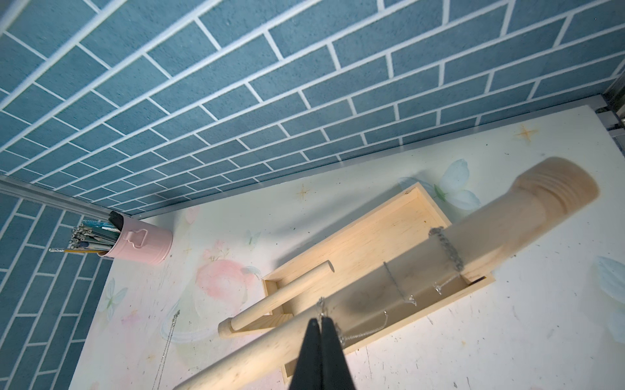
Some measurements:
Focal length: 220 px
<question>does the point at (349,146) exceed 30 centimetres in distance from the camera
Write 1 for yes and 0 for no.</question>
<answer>1</answer>
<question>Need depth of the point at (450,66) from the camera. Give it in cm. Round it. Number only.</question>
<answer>29</answer>
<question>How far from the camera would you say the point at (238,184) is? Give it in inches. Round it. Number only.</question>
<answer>23</answer>
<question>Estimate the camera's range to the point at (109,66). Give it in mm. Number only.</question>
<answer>296</answer>
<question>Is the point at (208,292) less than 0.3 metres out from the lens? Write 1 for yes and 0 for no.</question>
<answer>0</answer>
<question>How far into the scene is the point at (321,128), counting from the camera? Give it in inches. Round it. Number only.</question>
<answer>16</answer>
